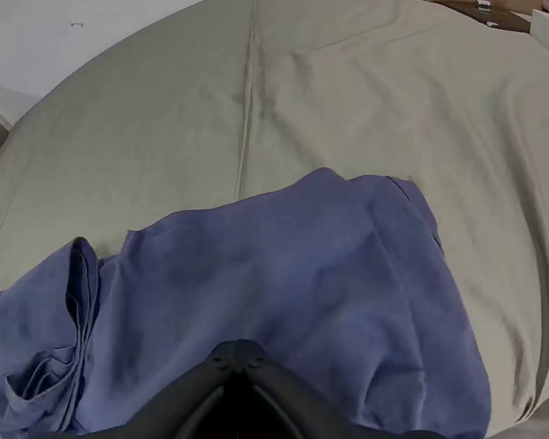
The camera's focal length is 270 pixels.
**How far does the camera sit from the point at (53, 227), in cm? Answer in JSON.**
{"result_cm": 24.9}

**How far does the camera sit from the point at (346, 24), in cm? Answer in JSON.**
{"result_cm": 34.1}

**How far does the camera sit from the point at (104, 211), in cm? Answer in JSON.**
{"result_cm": 23.5}

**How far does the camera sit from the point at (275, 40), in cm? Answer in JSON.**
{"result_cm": 34.7}

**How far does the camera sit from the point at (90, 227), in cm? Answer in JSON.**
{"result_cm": 22.9}

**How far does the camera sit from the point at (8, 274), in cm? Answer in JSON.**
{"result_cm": 23.3}

